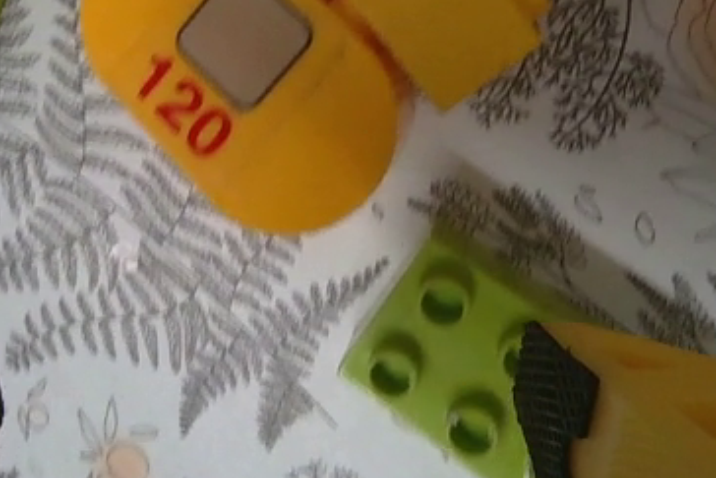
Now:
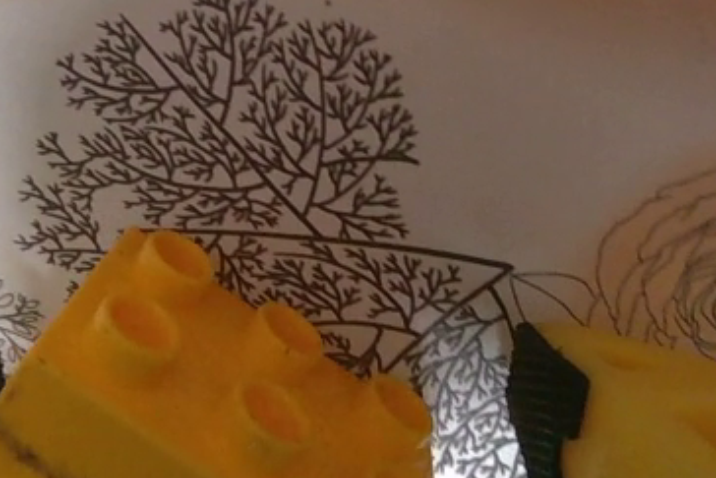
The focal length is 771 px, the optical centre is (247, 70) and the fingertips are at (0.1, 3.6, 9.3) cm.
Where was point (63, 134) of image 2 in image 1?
out of view
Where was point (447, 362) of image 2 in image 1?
[577, 5]
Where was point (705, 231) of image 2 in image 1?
out of view
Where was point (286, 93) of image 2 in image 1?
out of view
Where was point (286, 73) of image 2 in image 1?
out of view
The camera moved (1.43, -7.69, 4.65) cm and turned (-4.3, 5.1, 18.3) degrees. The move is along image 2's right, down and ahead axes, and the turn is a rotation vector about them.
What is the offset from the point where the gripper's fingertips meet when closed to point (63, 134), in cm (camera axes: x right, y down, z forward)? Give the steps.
Match in image 1: out of view, so can't triangulate
Depth ≈ 10.1 cm
Right of the camera = (x − centre x) × depth / focal length = (63 − 247) × 10.1 / 771 = -2.4 cm
Down from the camera = (y − centre y) × depth / focal length = (134 − 70) × 10.1 / 771 = 0.8 cm
From the fingertips = (right, down, depth) − fingertips = (-2.4, 0.8, 10.1) − (0.1, 3.6, 9.3) = (-2.5, -2.8, 0.8) cm
Between the fingers? no
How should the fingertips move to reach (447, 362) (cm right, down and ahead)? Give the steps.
Match in image 1: (577, 5)
Lens distortion: small
Corrected for the turn = (577, 5) rotated by (4.3, -5.1, -18.3) degrees = (459, -138)
Parallax in y = -138 − 362 = -500 px
Pixels from centre = -138 − 70 = -208 px
Depth = (focal length × move down − pixels from centre × move ahead) / parallax = (771 × (-7.69) − (-208) × 4.65) / (-500) = (-5928.99 − (-967.2)) / (-500) = -4961.79 / (-500) = 9.9 cm
Right of the camera = (x − centre x) × depth / focal length = (447 − 247) × 9.9 / 771 = 2.6 cm
Down from the camera = (y − centre y) × depth / focal length = (362 − 70) × 9.9 / 771 = 3.7 cm
From the fingertips = (right, down, depth) − fingertips = (2.6, 3.7, 9.9) − (0.1, 3.6, 9.3) = (2.5, 0.1, 0.6) cm
Between the fingers? maybe
